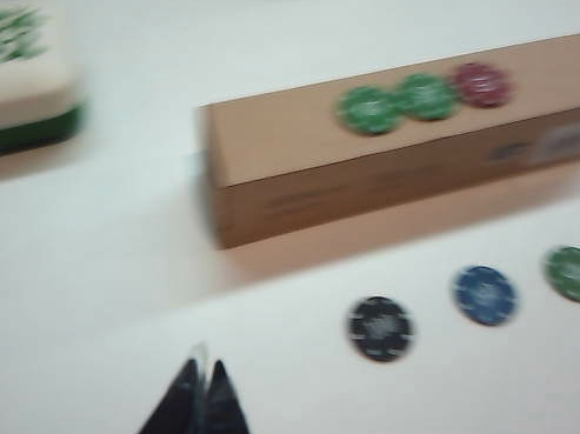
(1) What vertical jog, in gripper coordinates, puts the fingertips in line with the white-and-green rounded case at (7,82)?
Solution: 1.5 inches down
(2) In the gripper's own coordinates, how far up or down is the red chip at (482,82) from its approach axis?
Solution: 1.6 inches down
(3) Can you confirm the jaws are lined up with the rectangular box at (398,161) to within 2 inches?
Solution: No
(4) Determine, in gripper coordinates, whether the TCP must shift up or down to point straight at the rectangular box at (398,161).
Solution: Down
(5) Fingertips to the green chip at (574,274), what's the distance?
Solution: 12.9 inches
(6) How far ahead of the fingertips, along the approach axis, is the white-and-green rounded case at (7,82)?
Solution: 10.3 inches
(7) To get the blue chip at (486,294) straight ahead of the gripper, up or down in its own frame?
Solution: Down
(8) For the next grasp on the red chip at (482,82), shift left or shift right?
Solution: Right
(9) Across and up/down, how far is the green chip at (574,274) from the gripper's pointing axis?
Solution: 8.3 inches right / 5.7 inches down
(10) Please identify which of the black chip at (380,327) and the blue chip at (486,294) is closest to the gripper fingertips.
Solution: The black chip
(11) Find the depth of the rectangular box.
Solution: 12.8 inches
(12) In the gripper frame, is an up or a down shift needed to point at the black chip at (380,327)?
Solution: Down
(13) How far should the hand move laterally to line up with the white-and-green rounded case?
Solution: 6.0 inches left
